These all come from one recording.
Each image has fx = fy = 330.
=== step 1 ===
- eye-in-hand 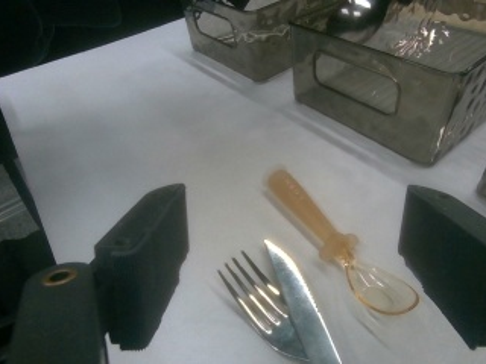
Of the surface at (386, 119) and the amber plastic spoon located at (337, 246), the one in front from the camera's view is the amber plastic spoon located at (337, 246).
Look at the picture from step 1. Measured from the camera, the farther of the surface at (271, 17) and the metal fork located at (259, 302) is the surface at (271, 17).
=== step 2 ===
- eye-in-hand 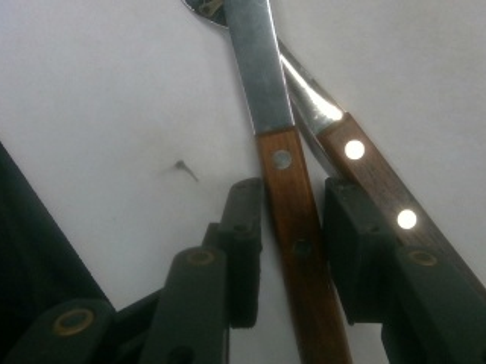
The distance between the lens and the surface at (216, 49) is 11.0 centimeters.
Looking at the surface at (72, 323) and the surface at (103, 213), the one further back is the surface at (103, 213).
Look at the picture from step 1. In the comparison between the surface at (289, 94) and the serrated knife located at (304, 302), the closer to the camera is the serrated knife located at (304, 302).
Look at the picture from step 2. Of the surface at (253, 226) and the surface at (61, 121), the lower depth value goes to the surface at (253, 226).
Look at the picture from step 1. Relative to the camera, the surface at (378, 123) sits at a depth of 25.1 centimeters.
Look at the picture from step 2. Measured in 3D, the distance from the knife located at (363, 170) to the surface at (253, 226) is 4.6 centimeters.
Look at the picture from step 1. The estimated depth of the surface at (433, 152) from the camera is 22.9 centimeters.
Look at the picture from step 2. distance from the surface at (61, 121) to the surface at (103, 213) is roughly 3.3 centimeters
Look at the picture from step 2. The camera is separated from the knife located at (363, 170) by 9.9 centimeters.
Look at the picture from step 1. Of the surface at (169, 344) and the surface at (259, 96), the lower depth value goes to the surface at (169, 344).
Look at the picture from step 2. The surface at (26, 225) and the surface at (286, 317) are 9.3 centimeters apart.
